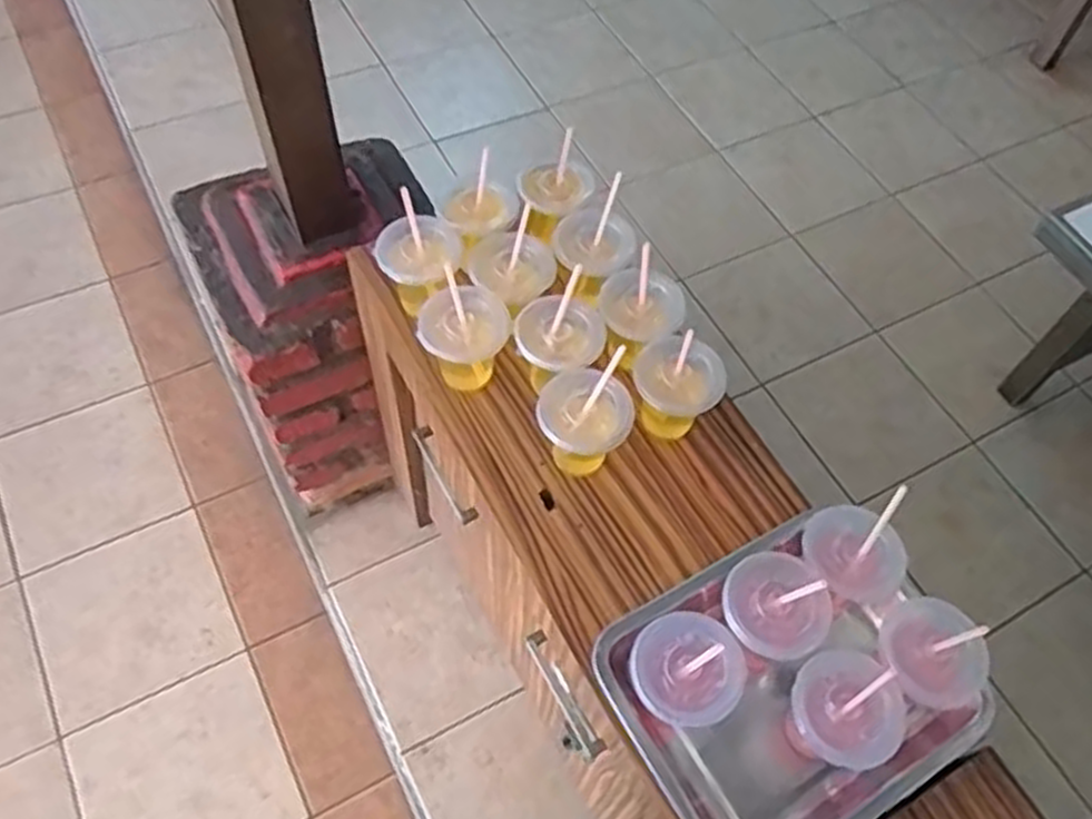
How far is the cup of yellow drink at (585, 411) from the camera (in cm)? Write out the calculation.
Endpoints: (541, 432), (630, 393)
Physical span ≈ 9.7 cm
Span in the image = √((630 - 541)² + (432 - 393)²) = 97 px
Focal length ≈ 860 px
Depth = focal length · physical span / span in the image = 860 · 9.7 / 97 = 86.0 cm
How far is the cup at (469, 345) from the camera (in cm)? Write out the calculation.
Endpoints: (463, 285), (463, 392)
Physical span ≈ 11.3 cm
Span in the image = 392 - 285 = 107 px
Depth = focal length · physical span / span in the image = 860 · 11.3 / 107 = 90.8 cm
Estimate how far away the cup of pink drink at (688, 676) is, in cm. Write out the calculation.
Endpoints: (628, 668), (748, 668)
Physical span ≈ 10.4 cm
Span in the image = 748 - 628 = 120 px
Depth = focal length · physical span / span in the image = 860 · 10.4 / 120 = 74.5 cm
